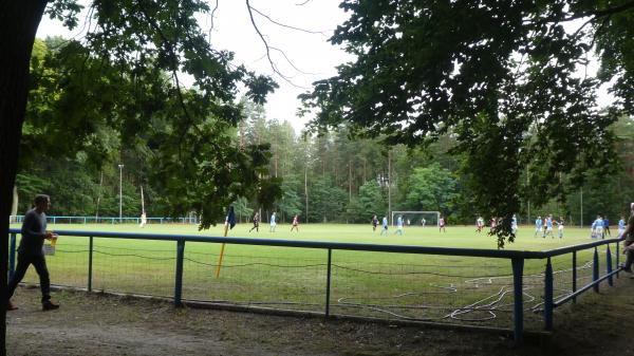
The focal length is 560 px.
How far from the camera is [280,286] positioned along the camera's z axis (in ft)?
36.9

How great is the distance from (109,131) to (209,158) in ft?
7.32

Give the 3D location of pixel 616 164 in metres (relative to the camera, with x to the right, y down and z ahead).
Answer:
(5.43, -0.25, 10.08)

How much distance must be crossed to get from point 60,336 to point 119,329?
746 millimetres

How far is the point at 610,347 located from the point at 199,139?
548 centimetres

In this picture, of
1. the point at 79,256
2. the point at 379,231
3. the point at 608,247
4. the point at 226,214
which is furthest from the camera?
the point at 379,231

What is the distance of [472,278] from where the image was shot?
12.9 meters

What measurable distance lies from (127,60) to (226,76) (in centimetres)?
148

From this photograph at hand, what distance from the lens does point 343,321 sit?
765cm

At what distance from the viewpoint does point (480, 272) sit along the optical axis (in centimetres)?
1480

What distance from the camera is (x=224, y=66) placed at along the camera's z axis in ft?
21.5

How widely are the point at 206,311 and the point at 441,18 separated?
5387 millimetres

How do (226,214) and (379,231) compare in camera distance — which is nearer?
(226,214)

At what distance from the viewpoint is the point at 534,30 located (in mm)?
7930

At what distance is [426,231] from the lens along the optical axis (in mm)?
52094

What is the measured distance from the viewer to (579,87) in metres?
9.61

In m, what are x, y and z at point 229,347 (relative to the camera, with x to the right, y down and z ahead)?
(-1.00, 1.95, 6.41)

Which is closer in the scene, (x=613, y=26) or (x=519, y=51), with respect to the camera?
(x=519, y=51)

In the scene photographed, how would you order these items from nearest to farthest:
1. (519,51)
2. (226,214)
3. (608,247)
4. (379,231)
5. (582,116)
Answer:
(226,214)
(519,51)
(582,116)
(608,247)
(379,231)

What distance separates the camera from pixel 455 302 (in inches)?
380

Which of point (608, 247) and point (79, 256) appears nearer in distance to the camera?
point (608, 247)

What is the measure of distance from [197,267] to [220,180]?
9012 millimetres

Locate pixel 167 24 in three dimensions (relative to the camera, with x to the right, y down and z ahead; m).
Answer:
(-1.87, -1.92, 6.96)
